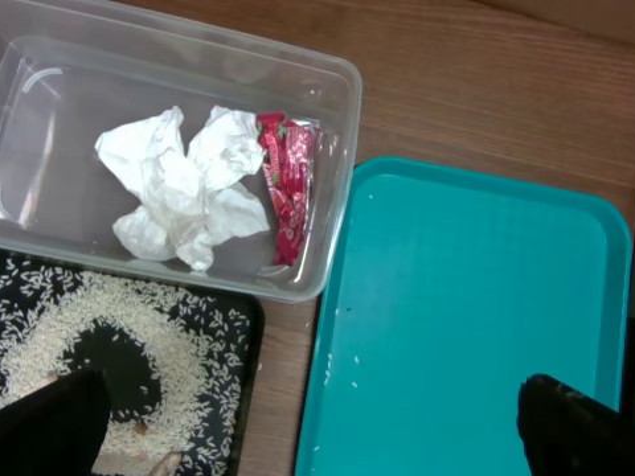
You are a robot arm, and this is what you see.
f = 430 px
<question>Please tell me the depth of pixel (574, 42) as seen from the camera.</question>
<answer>approximately 0.469 meters</answer>
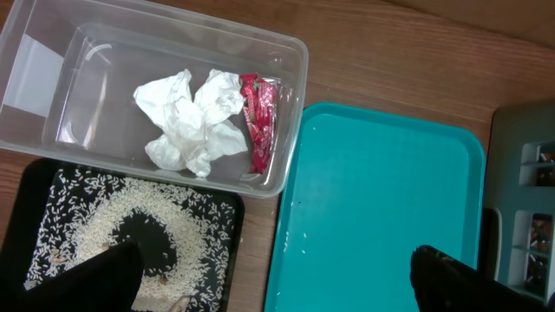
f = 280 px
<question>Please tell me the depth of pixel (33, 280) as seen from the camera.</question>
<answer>approximately 0.355 meters</answer>
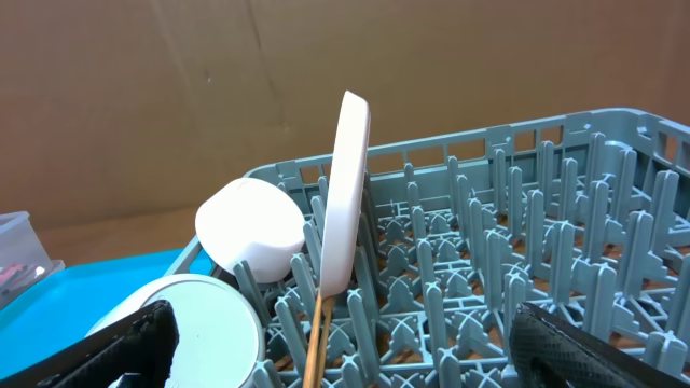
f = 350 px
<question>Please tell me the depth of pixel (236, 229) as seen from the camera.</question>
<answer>approximately 0.335 meters</answer>
